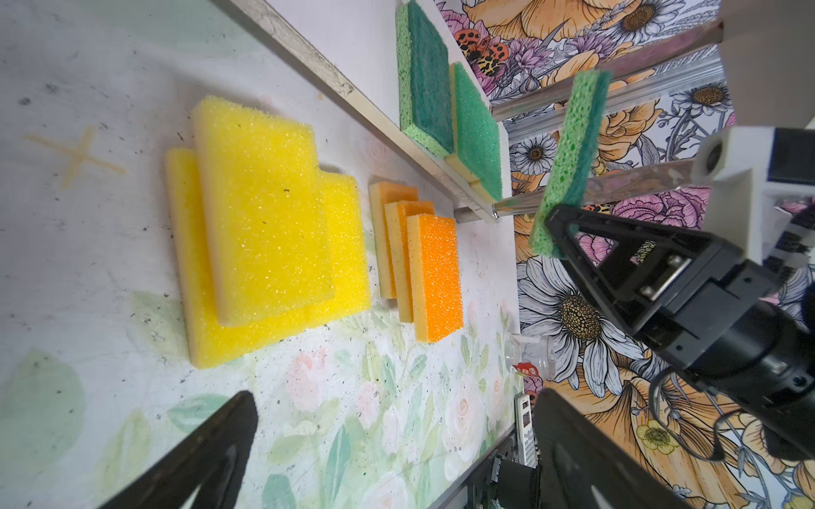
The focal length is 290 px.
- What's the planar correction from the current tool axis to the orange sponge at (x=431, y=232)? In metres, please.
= 0.04 right; 0.03 down
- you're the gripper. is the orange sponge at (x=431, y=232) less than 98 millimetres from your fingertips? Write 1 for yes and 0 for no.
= 0
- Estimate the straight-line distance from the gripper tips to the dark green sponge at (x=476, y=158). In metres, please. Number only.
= 0.31
